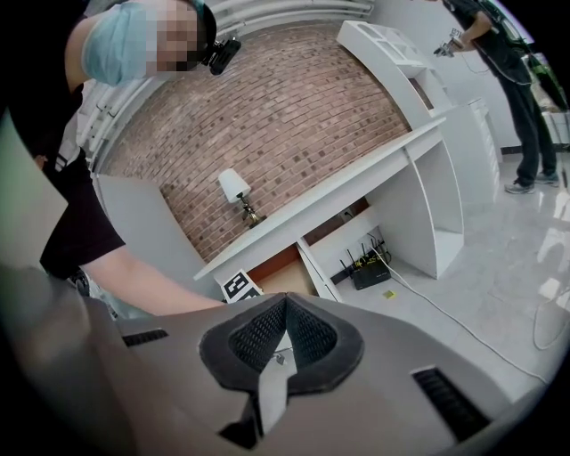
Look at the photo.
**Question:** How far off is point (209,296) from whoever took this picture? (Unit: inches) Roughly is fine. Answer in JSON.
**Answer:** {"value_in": 31}

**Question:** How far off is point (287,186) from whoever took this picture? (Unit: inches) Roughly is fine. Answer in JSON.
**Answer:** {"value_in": 37}

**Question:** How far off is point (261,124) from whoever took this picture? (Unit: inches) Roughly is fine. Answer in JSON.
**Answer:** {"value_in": 33}

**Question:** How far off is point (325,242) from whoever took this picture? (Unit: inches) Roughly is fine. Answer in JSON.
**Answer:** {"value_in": 34}

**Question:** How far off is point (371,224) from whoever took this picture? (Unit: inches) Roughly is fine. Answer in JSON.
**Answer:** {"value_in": 33}

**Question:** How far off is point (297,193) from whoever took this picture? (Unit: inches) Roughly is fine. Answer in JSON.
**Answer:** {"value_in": 37}

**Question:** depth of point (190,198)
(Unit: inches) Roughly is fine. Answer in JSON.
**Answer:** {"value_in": 36}

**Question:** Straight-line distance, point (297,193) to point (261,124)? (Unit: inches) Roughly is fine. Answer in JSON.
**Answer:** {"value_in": 23}

